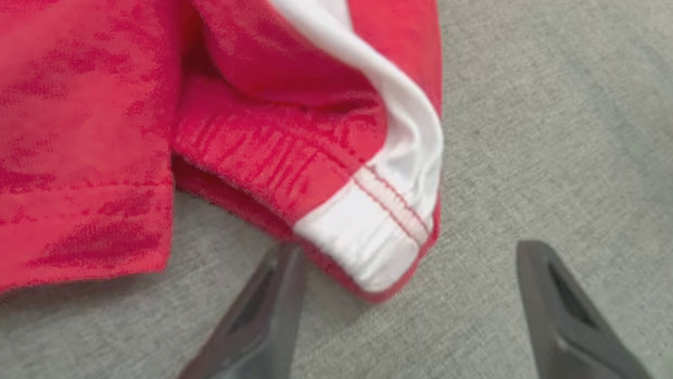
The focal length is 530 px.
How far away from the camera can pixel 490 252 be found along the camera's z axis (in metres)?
0.17

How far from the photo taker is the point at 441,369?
145mm

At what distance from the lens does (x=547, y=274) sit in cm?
8.9

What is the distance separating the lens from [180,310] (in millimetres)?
129

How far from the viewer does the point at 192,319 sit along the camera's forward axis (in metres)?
0.13

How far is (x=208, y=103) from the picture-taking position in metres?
0.12

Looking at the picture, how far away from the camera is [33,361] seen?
4.52 inches

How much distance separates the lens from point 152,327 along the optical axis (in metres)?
0.12

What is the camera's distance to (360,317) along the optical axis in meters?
0.14
